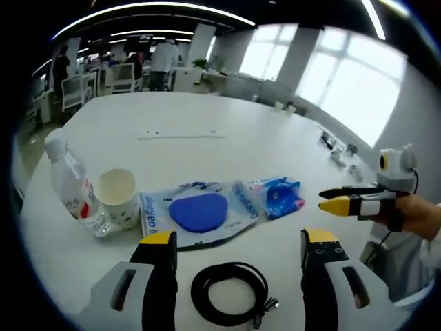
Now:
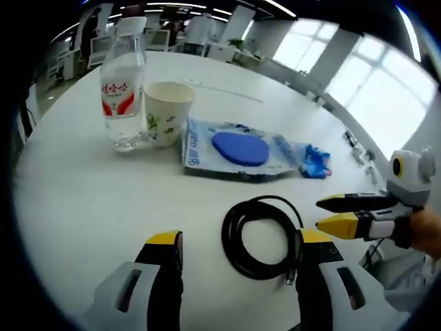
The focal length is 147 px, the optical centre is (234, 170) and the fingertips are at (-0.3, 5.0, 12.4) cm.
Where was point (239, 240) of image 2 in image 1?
[206, 300]
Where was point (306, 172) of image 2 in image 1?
[271, 215]
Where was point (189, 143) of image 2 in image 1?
[147, 224]
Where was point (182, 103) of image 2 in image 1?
[126, 201]
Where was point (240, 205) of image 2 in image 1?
[204, 270]
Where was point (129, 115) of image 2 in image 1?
[92, 216]
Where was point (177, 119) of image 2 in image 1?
[128, 211]
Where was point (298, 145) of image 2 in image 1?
[260, 188]
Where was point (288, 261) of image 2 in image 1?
[255, 309]
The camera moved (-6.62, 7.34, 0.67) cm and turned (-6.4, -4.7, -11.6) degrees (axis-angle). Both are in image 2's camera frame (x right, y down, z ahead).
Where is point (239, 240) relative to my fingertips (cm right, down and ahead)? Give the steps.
In image 1: (206, 300)
Lens distortion: too large to triangulate
Depth by eye: about 15.2 cm
Right of the camera: about 0.5 cm
Down from the camera: about 7.8 cm
Offset = (right, down, depth) - fingertips = (0.5, 7.8, 15.2) - (-0.3, 5.0, 12.4) = (0.8, 2.8, 2.8) cm
Between the fingers? no
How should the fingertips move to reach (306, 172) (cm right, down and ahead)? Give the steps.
In image 1: (271, 215)
Lens distortion: too large to triangulate
Depth by eye: about 28.4 cm
Right of the camera: about 15.2 cm
Down from the camera: about 0.3 cm
Offset = (right, down, depth) - fingertips = (15.2, 0.3, 28.4) - (-0.3, 5.0, 12.4) = (15.5, -4.7, 16.0) cm
Between the fingers? no
